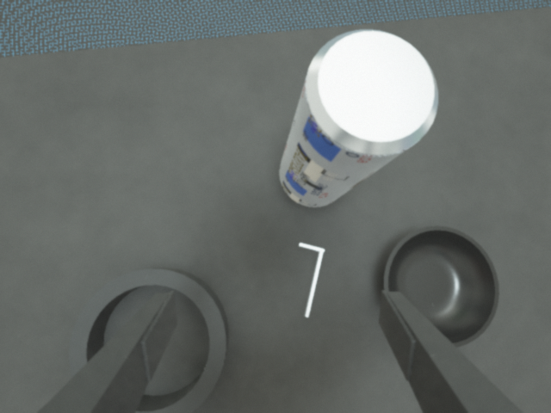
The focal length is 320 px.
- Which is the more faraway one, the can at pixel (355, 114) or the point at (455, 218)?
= point at (455, 218)
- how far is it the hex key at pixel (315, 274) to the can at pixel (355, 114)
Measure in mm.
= 147
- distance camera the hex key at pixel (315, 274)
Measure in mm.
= 240
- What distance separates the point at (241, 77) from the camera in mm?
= 264
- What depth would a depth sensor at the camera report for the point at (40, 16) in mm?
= 1256
